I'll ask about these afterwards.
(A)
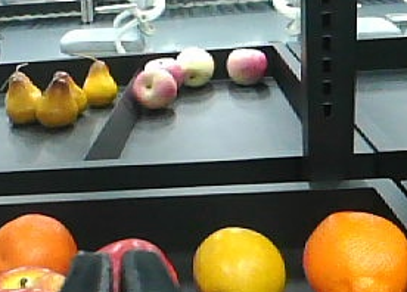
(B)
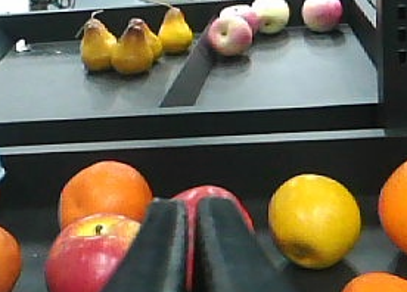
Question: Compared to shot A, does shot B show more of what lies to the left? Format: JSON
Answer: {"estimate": "yes"}

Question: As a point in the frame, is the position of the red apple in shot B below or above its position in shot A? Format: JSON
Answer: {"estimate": "above"}

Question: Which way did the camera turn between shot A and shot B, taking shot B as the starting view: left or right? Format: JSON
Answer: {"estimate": "right"}

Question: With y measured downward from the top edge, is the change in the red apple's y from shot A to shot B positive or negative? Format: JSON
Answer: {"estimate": "negative"}

